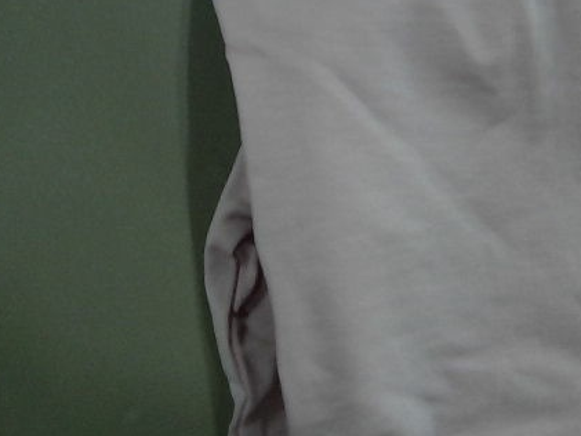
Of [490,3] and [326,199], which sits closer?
[326,199]

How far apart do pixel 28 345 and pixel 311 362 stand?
2.76 inches

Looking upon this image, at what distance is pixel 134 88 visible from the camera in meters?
0.175

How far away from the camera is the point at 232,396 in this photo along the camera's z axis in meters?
0.166

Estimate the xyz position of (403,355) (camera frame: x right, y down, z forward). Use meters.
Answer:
(0.029, 0.035, 0.166)

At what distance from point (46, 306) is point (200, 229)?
43 millimetres

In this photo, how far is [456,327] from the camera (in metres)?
0.173

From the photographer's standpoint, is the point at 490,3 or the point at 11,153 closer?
the point at 11,153

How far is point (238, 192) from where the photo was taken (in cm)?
16.9

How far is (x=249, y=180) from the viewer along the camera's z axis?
0.548 feet

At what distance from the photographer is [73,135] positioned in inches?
6.72

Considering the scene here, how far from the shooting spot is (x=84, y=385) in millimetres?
161

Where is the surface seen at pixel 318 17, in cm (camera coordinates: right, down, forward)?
(0.8, -5.7, 18.0)

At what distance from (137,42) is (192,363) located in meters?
0.089

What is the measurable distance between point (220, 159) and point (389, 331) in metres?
0.064

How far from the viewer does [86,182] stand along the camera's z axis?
0.169m

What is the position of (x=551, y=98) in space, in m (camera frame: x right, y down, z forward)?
(0.077, -0.035, 0.188)

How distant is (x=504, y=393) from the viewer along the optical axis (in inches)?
6.81

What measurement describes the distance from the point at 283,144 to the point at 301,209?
0.018 meters

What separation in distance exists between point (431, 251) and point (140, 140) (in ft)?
0.277

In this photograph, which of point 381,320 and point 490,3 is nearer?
point 381,320
